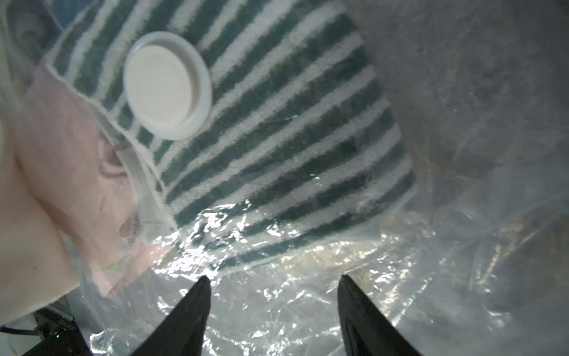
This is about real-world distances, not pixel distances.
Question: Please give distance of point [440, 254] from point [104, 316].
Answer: Around 39.9 cm.

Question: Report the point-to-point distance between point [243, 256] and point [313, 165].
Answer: About 7.6 cm, straight-line.

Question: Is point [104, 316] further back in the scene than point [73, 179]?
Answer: yep

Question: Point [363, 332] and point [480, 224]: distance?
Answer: My estimate is 10.3 cm.

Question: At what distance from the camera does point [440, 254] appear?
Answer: Roughly 12.5 cm.

